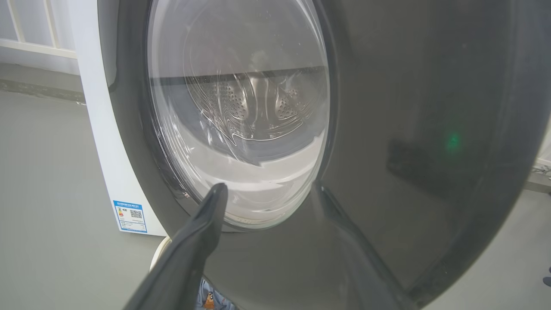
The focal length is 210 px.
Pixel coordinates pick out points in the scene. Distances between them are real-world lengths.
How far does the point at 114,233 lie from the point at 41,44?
3.791 ft

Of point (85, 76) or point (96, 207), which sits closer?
point (85, 76)

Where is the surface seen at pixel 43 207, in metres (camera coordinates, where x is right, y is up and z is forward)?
(-0.638, -0.154, 0.553)

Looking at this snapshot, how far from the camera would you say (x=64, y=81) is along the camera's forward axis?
3.520ft

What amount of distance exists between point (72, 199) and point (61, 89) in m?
0.774

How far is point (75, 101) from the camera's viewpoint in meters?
1.078

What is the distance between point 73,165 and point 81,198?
190 millimetres

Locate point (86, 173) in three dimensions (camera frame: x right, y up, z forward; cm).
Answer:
(-63.1, -7.4, 69.2)

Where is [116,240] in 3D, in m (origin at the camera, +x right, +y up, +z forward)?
(-0.407, -0.229, 0.532)

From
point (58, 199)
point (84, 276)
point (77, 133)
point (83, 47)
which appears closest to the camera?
point (83, 47)

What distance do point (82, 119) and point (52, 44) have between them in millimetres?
445

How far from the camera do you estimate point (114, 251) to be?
508 millimetres

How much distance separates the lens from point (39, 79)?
3.388ft

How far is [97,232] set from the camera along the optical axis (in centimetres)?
53.7

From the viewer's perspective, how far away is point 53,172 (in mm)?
665

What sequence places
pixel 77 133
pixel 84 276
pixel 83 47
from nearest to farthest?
pixel 83 47 < pixel 84 276 < pixel 77 133

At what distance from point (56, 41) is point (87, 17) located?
3.639 feet

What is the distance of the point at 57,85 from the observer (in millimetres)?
1023

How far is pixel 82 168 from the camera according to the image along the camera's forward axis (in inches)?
27.91

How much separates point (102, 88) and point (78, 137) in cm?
70.6

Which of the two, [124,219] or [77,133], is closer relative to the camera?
[124,219]

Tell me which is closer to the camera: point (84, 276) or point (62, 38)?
point (84, 276)

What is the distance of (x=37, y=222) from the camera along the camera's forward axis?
0.515 meters
